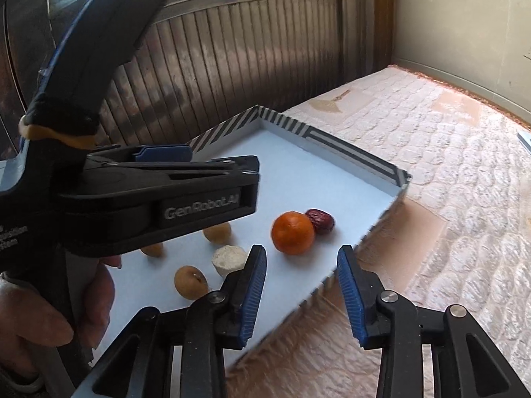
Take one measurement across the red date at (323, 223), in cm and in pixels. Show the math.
Actual size ~ 2.4 cm
Endpoints: (314, 208), (329, 233)
Size in the image = sqrt((329 - 314)**2 + (233 - 208)**2) = 29 px
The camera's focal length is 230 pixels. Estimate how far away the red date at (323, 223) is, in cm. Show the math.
Distance = focal length * actual size / size in the image = 230 * 2.4 / 29 = 19.0 cm
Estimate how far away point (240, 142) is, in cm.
30.5
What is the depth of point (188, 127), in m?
0.37
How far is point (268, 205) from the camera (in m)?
0.23
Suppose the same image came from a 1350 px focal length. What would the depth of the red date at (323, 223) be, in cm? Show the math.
Distance = focal length * actual size / size in the image = 1350 * 2.4 / 29 = 111.7 cm
